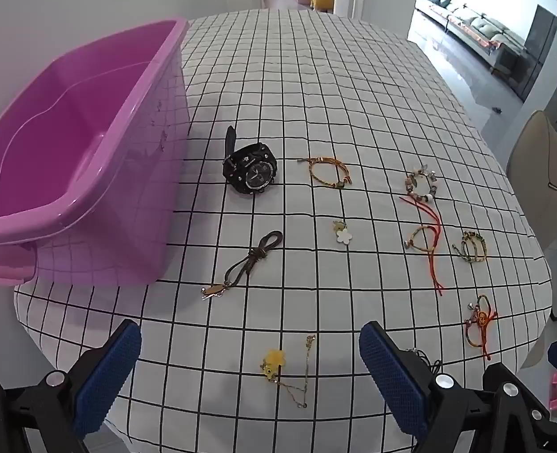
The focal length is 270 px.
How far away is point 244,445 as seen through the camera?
0.199m

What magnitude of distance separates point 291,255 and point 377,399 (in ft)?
0.615

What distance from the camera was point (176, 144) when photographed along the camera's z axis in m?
0.312

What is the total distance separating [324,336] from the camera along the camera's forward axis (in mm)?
262

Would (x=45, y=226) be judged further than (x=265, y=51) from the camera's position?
No

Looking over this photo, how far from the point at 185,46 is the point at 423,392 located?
33.60 inches

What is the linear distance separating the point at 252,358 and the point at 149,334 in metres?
0.114

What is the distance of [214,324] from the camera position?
10.33 inches

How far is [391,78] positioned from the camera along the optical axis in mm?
558

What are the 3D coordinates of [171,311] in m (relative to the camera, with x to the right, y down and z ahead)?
(-0.114, 0.091, 0.266)

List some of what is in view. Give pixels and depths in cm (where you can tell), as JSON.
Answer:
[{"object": "yellow-charm chain", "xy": [274, 360]}, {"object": "black watch", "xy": [250, 169], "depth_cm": 32.2}, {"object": "checked tablecloth", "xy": [295, 81], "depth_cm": 50.3}, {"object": "empty pink bin", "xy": [64, 139], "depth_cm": 32.5}]

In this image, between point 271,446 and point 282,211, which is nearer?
point 271,446

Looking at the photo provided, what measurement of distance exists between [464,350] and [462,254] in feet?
0.433

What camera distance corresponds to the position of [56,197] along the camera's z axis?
0.313 meters

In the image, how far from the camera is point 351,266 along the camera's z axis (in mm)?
303

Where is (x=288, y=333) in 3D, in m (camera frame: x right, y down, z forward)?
(0.012, 0.108, 0.262)

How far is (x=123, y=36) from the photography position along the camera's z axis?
0.294 m

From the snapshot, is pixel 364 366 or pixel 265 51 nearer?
pixel 364 366
